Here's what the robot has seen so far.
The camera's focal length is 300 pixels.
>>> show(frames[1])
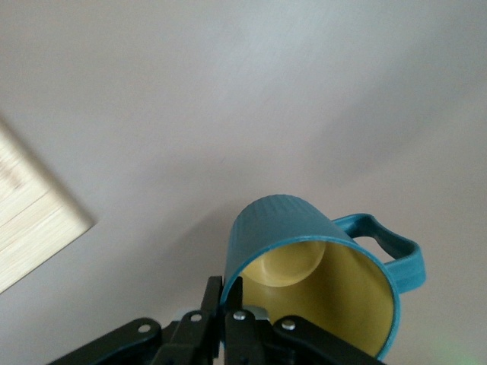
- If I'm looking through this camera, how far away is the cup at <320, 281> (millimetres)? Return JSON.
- {"result_mm": 211}
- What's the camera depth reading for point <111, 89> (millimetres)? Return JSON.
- {"result_mm": 337}
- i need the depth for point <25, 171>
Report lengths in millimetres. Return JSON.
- {"result_mm": 333}
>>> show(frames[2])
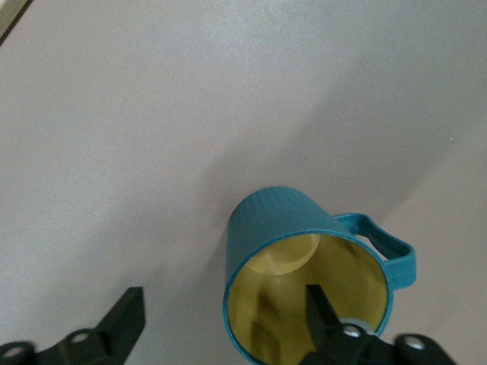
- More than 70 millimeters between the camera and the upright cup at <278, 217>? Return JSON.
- {"result": true}
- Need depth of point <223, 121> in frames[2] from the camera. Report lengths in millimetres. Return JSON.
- {"result_mm": 207}
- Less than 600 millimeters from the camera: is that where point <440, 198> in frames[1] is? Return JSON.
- {"result": true}
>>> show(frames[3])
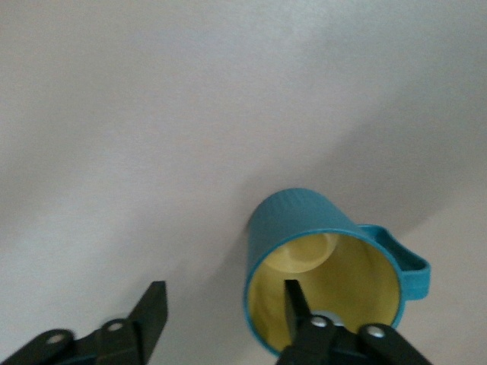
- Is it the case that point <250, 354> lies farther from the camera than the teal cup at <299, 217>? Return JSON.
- {"result": true}
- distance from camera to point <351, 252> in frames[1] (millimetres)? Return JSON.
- {"result_mm": 180}
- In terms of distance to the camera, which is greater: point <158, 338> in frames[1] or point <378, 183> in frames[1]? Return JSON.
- {"result": "point <378, 183> in frames[1]"}
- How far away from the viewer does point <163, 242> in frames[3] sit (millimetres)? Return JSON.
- {"result_mm": 241}
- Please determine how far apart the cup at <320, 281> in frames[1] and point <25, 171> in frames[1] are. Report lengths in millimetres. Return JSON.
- {"result_mm": 339}
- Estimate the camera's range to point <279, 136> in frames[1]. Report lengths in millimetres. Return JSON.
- {"result_mm": 364}
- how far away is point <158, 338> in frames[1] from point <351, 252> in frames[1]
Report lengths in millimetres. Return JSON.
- {"result_mm": 121}
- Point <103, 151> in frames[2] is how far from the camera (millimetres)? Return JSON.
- {"result_mm": 206}
